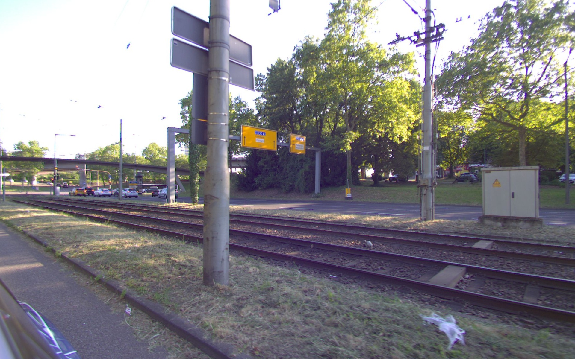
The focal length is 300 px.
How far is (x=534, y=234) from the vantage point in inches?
312

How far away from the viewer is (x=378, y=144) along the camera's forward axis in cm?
4178

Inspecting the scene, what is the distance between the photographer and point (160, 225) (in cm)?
1231

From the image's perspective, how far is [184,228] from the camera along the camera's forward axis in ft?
36.1

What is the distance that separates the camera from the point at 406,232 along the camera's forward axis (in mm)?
9078

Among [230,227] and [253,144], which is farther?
[253,144]

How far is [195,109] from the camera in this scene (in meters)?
3.96

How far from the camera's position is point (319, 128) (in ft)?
145

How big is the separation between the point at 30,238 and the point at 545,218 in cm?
1445

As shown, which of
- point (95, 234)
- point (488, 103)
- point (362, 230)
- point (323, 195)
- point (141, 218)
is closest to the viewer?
point (95, 234)

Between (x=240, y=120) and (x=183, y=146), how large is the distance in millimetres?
23573

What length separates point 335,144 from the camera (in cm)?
3683

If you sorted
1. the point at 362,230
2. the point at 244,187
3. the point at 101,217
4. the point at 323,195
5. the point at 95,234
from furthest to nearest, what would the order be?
the point at 244,187 > the point at 323,195 > the point at 101,217 > the point at 362,230 > the point at 95,234

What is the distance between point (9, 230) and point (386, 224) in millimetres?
13248

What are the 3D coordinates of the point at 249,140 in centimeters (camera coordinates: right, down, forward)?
(-312, -352, 2814)

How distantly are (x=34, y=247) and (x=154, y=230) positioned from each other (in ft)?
10.1

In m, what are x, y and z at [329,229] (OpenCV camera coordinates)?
(1.63, 1.77, 10.55)

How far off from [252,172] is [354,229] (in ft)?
121

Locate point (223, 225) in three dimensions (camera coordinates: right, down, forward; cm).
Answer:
(-232, 178, 1166)

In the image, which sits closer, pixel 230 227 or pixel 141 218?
pixel 230 227

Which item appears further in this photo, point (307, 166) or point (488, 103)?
point (307, 166)

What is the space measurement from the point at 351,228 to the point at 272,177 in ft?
114

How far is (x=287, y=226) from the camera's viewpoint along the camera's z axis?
11.7 metres
